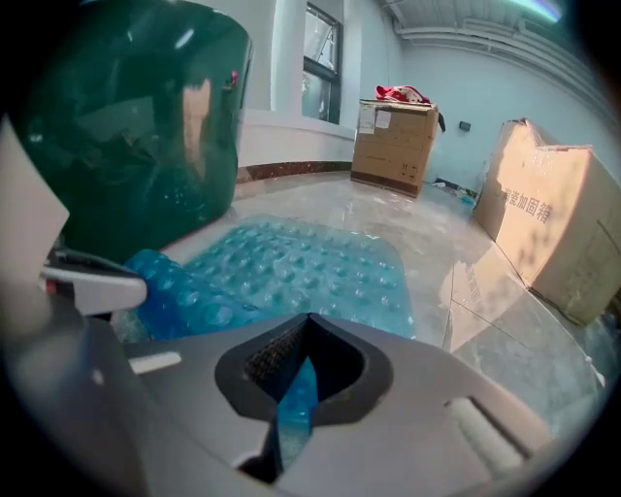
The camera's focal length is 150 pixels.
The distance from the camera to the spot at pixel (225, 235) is 32.5 cm.
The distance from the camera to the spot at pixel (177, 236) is 28.6 cm.
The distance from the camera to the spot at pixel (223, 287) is 20.5 cm.
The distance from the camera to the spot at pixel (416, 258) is 29.0 cm.
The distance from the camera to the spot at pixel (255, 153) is 76.9 cm.
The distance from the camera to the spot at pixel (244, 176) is 78.6 cm.
